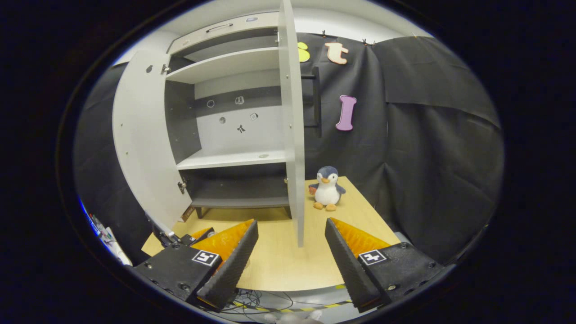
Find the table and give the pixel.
(274, 265)
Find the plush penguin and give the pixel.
(327, 188)
